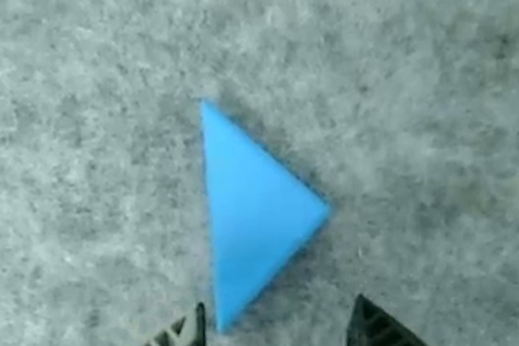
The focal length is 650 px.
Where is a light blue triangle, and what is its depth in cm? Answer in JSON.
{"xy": [253, 212], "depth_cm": 12.6}
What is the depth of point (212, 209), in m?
0.127
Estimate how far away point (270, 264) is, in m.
0.127
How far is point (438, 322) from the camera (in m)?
0.135
